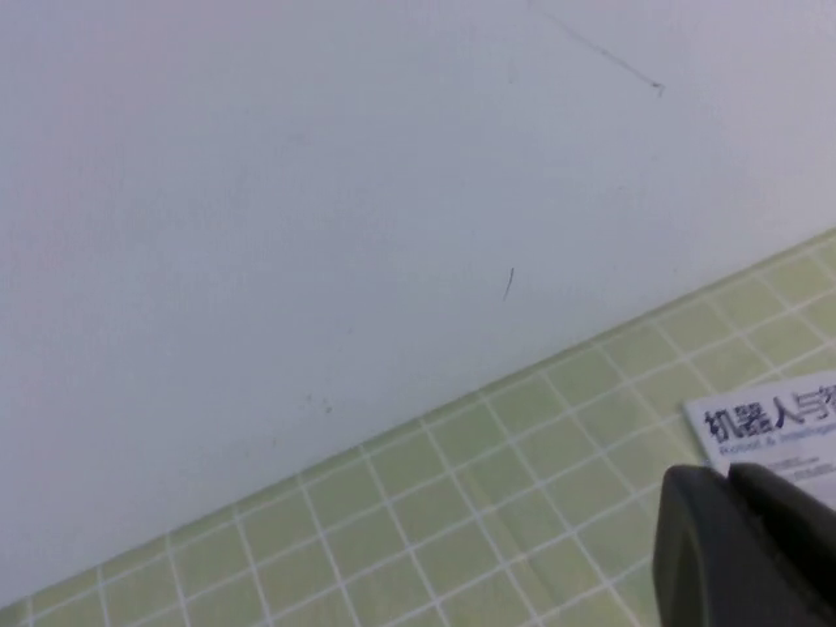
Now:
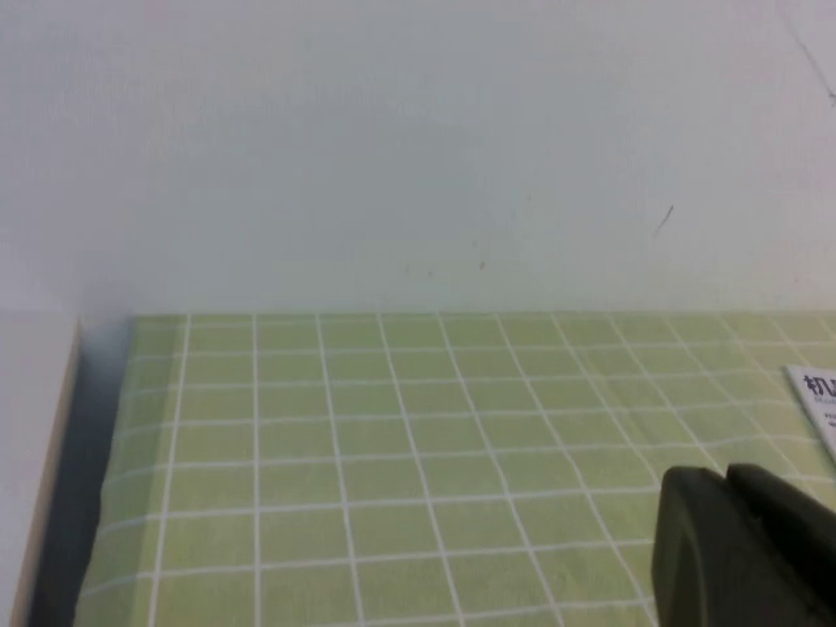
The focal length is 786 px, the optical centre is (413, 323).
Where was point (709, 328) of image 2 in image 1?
[592, 372]
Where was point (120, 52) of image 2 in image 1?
out of view
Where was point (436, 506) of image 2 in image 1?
out of view
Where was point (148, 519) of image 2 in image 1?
out of view
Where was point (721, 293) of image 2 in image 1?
[594, 316]
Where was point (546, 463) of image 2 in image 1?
out of view
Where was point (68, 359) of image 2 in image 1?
out of view
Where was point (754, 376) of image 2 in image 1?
[651, 436]
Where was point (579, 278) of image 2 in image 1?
[437, 376]
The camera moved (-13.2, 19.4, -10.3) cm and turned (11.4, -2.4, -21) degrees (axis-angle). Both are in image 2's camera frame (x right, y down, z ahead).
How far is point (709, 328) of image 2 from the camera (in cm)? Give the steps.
Match in image 1: (592, 372)
Lens distortion: small
Corrected for the turn = (592, 372) rotated by (-11.4, 2.4, 21) degrees = (574, 602)
Shift in y = 602 - 328 = 274 px
Pixels from centre = 602 - 323 = 279 px
Depth = (focal length × move down - pixels from centre × move ahead) / shift = (786 × 19.4 - 279 × (-10.3)) / 274 = (15248.4 - (-2873.7)) / 274 = 18122.1 / 274 = 66.1 cm
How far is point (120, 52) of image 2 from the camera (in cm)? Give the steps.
Match in image 1: out of view, so can't triangulate
Estimated depth ≈ 49.4 cm
